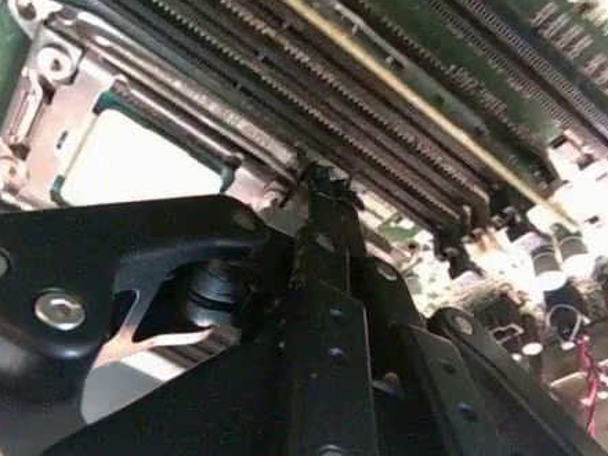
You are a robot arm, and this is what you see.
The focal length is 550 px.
Who is nearer to the camera, point (x=413, y=227) or point (x=322, y=448)?
Point (x=322, y=448).
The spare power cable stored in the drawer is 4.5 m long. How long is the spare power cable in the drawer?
4.5 m
Work out whether point (x=466, y=413) or the point located at (x=31, y=111) is the more distant one.
The point located at (x=31, y=111).
Report the depth value at the cpu located at (x=141, y=158).
~153 mm.
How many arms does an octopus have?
An octopus has eight arms.
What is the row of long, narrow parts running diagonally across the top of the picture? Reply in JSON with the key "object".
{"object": "memory slots"}
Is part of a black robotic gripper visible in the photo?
Yes, it is.
Is the distance from the camera to point (x=127, y=433) greater than the distance to point (x=118, y=122)?
Nope.
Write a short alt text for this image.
A black robotic gripper reaches over a computer circuit board with a processor and memory slots.
